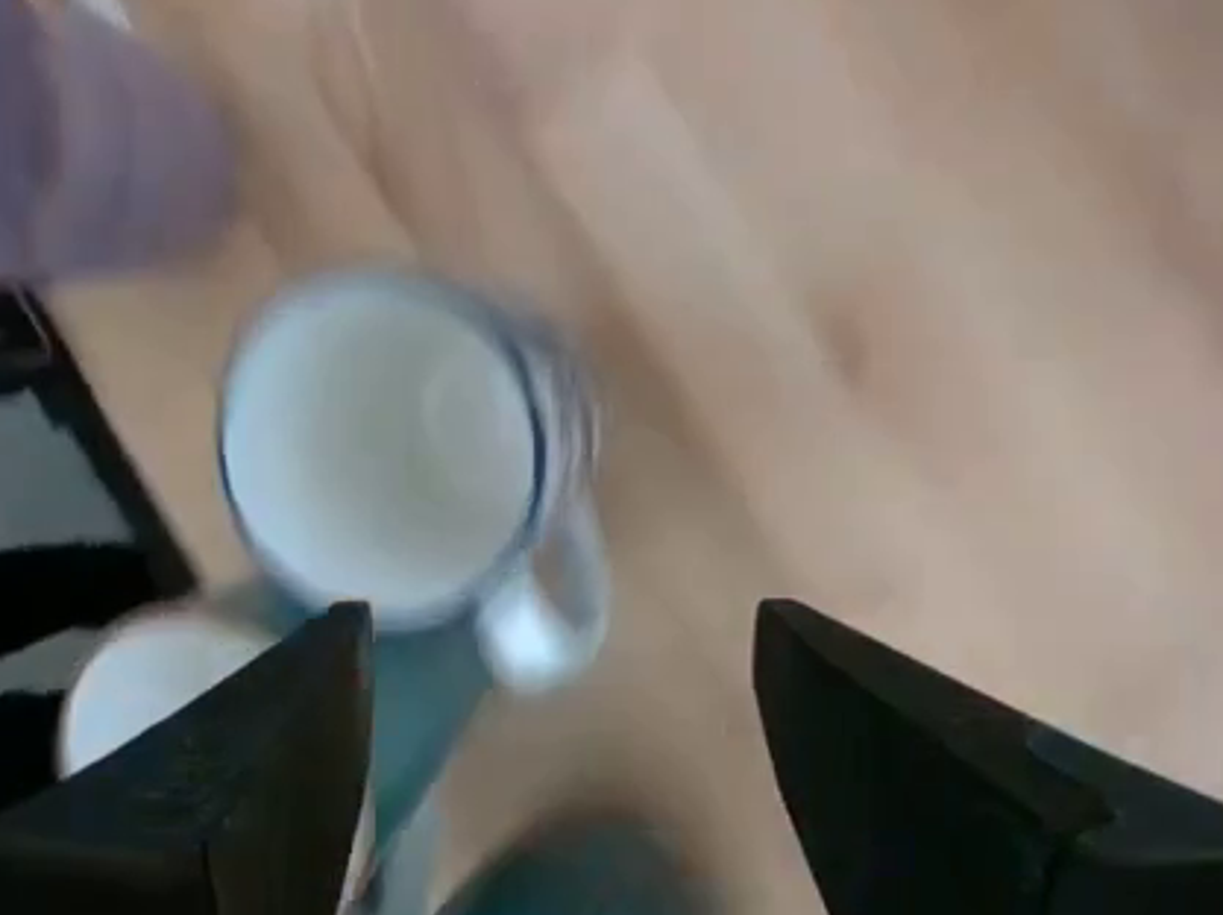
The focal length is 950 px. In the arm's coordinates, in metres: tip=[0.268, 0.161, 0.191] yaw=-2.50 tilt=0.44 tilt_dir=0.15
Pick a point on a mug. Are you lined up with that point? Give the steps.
Mug: pixel (406, 403)
Spot straight below the gripper: (766, 440)
Error right in the picture ≈ -0.069 m
Error up in the picture ≈ 0.018 m
Picture right, in the arm's axes = (cos(yaw), sin(yaw)) = (cos(-2.50), sin(-2.50)) = (-0.801, -0.598)
Picture up, in the arm's axes = (-sin(yaw), cos(yaw)) = (0.598, -0.801)
Move = error right * picture right + error up * picture up = -0.069 * (-0.801, -0.598) + 0.018 * (0.598, -0.801) = (0.066, 0.027) m
Goal = tip + move = (0.268, 0.161) + (0.066, 0.027) = (0.334, 0.188) m
Length of the move = sqrt(0.066^2 + 0.027^2) = 0.071 m
Lined up (within 0.02 m)? 0.071 >= 0.02, so no
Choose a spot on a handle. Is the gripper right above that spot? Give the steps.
Handle: pixel (541, 629)
Spot straight below the gripper: (766, 440)
Error right in the picture ≈ -0.040 m
Error up in the picture ≈ -0.035 m
Picture right, in the arm's axes = (cos(yaw), sin(yaw)) = (cos(-2.50), sin(-2.50)) = (-0.801, -0.598)
Picture up, in the arm's axes = (-sin(yaw), cos(yaw)) = (0.598, -0.801)
Move = error right * picture right + error up * picture up = -0.040 * (-0.801, -0.598) + (-0.035) * (0.598, -0.801) = (0.011, 0.052) m
Goal = tip + move = (0.268, 0.161) + (0.011, 0.052) = (0.279, 0.213) m
Length of the move = sqrt(0.011^2 + 0.052^2) = 0.053 m
Lined up (within 0.02 m)? 0.053 >= 0.02, so no
